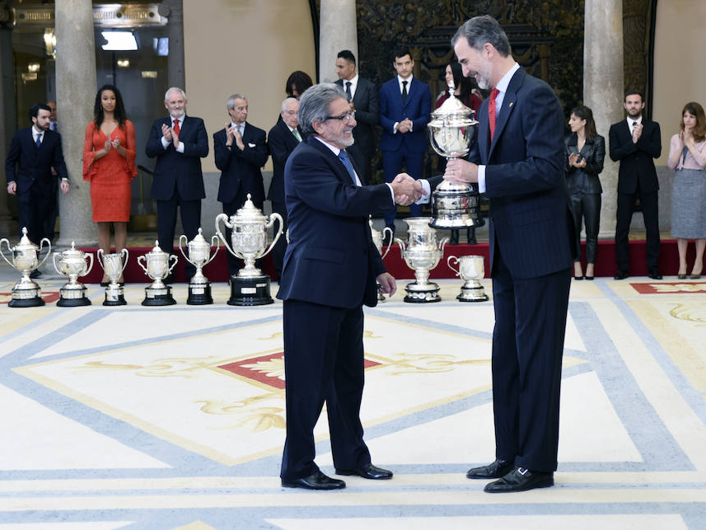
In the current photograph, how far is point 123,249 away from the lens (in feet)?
28.8

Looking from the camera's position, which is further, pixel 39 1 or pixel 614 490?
pixel 39 1

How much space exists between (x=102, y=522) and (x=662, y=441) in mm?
2355

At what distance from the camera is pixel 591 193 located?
889cm

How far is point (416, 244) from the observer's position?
8256 mm

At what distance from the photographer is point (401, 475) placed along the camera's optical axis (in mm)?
3884

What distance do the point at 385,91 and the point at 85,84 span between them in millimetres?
3029

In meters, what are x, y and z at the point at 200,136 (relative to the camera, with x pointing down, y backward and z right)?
(-1.16, -8.94, -1.38)

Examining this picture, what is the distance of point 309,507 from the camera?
3.54m

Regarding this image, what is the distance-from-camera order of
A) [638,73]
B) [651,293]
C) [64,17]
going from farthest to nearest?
1. [638,73]
2. [64,17]
3. [651,293]

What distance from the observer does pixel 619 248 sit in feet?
30.2

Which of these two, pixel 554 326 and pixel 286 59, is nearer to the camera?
pixel 554 326

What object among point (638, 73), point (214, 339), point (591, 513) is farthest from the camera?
point (638, 73)

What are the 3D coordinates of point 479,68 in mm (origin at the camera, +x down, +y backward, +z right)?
(-719, -3610, 460)

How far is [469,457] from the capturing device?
408 cm

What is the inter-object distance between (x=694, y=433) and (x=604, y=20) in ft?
22.1

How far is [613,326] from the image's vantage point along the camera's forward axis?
22.5 feet

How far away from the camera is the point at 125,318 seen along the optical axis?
7620mm

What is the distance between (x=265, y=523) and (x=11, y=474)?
1.21m

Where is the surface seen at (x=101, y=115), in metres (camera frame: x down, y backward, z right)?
(-1.36, -9.02, -2.29)

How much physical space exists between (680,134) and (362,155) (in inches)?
114

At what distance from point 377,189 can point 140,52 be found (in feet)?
35.7

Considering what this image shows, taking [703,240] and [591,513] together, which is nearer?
[591,513]
